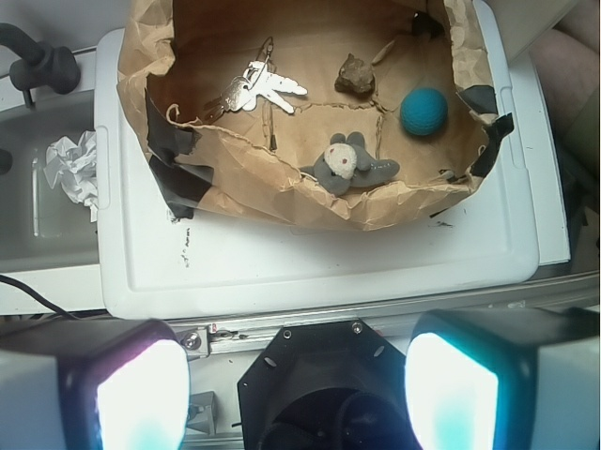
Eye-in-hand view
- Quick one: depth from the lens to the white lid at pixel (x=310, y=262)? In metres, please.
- I'd estimate 0.286 metres.
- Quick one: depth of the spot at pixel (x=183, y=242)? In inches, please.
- Depth: 11.4 inches.
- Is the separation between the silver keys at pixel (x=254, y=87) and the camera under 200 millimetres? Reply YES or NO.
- NO
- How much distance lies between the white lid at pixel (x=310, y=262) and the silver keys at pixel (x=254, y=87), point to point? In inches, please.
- My estimate is 6.9 inches.
